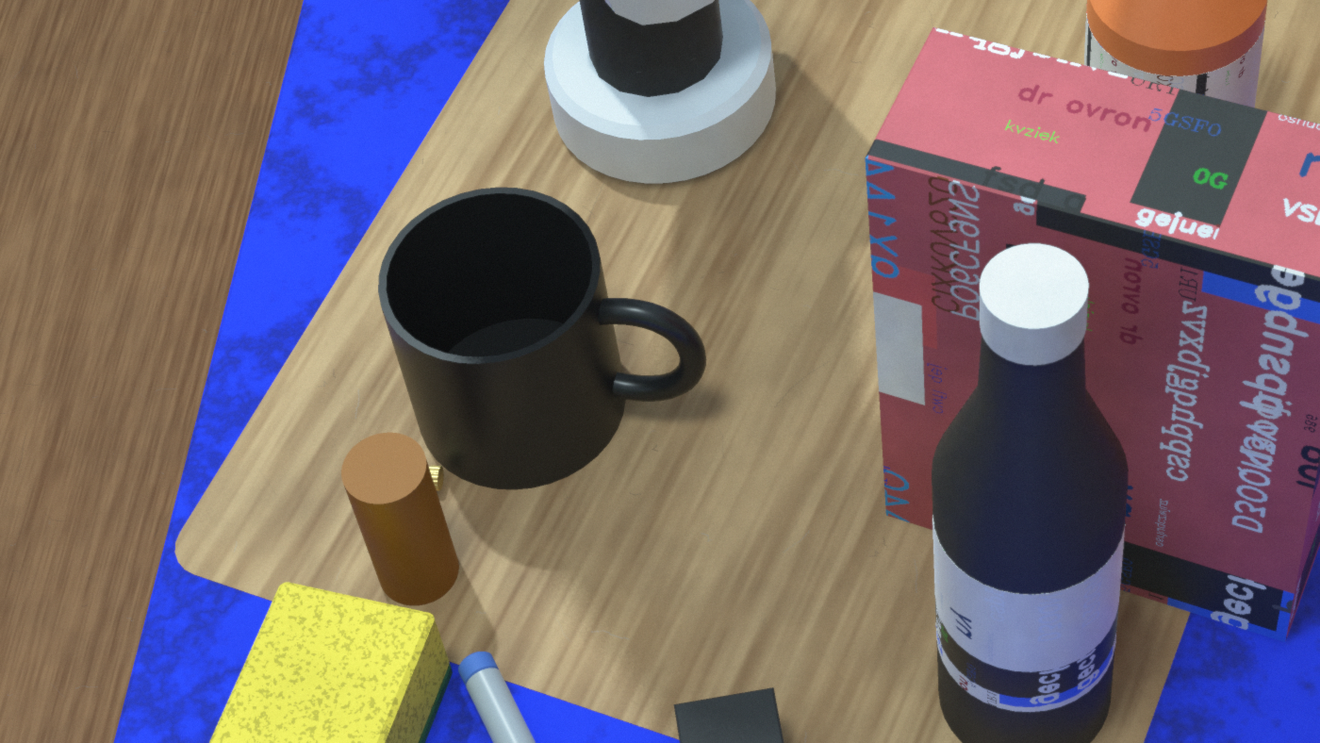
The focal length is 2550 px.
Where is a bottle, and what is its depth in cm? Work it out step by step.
Location: (1029, 519)
Endpoints: (932, 493), (1127, 493)
Size in the image = 1127 - 932 = 195 px
Actual size ≈ 5.9 cm
Depth = focal length × actual size / size in the image = 2550 × 5.9 / 195 = 77.2 cm
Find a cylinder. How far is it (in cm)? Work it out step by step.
Location: (401, 518)
Endpoints: (361, 532), (440, 506)
Size in the image = √((440 - 361)² + (532 - 506)²) = 83 px
Actual size ≈ 2.9 cm
Depth = focal length × actual size / size in the image = 2550 × 2.9 / 83 = 89.1 cm
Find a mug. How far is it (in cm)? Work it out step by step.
Location: (509, 301)
Endpoints: (429, 207), (604, 448)
Size in the image = √((604 - 429)² + (448 - 207)²) = 298 px
Actual size ≈ 11.3 cm
Depth = focal length × actual size / size in the image = 2550 × 11.3 / 298 = 96.7 cm
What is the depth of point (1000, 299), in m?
0.707
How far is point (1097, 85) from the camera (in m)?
0.786
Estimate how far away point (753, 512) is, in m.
0.949
